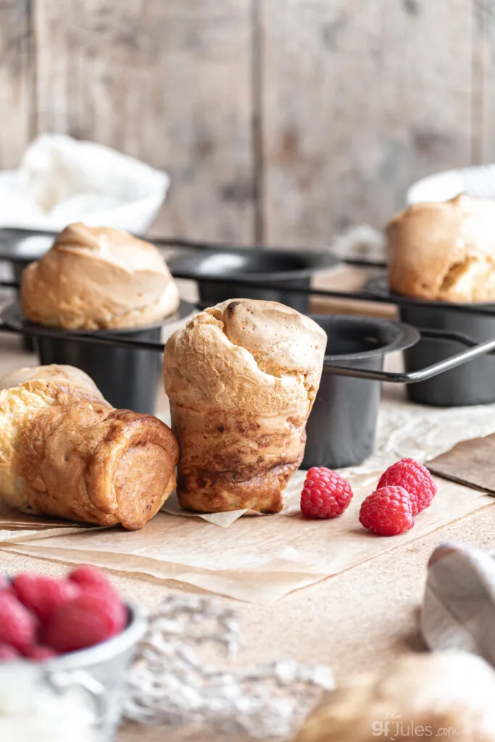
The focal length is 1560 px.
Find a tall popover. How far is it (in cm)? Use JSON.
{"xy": [241, 401], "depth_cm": 66.1}
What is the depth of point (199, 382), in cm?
66.3
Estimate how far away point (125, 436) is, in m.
0.658
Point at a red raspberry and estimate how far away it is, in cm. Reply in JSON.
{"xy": [85, 622], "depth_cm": 47.9}
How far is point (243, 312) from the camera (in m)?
0.661
